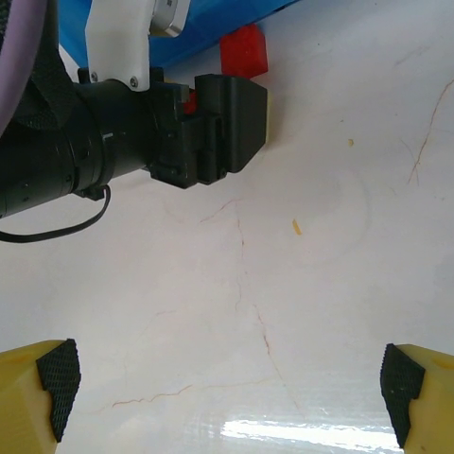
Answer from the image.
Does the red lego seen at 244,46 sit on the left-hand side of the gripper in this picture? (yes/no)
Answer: No.
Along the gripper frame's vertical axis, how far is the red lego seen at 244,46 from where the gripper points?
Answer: Up 6.8 cm.
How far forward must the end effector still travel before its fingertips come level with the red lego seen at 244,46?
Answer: ~24.3 cm.
